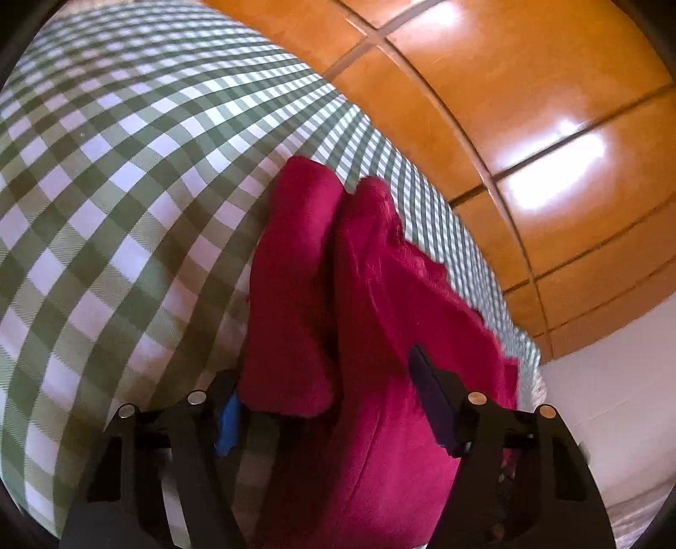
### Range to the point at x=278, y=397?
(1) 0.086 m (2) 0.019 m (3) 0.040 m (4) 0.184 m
(1)

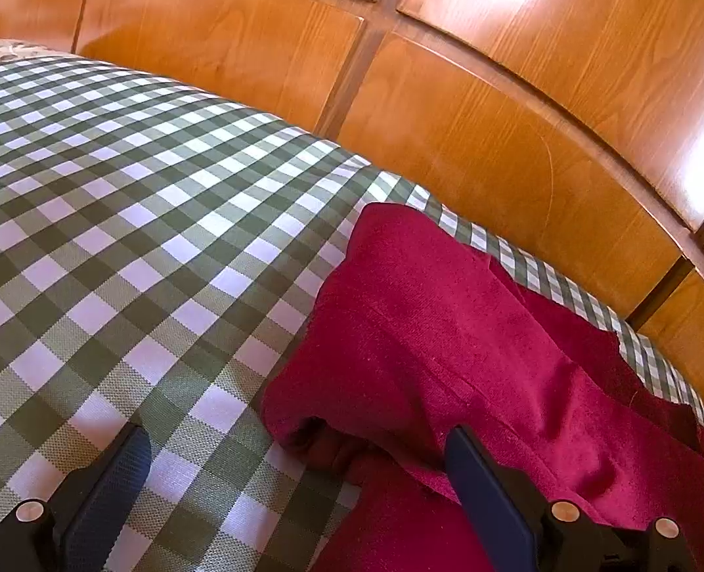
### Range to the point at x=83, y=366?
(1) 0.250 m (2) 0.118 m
(2)

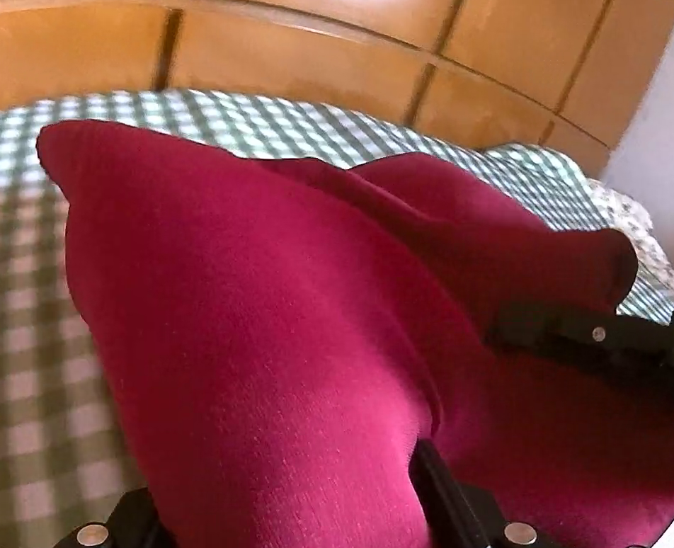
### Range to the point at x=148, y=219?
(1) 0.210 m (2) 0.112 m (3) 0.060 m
(2)

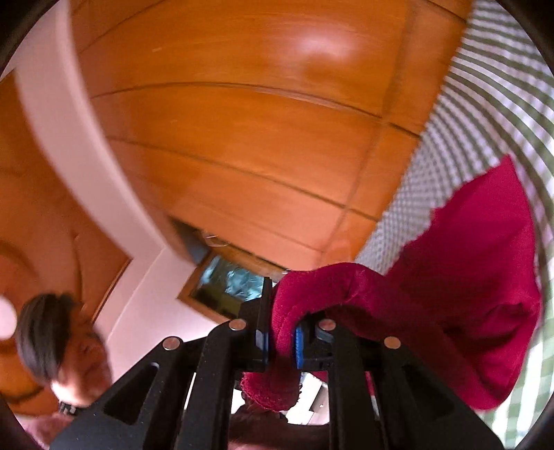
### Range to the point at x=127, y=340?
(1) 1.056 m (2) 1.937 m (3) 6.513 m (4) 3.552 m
(2)

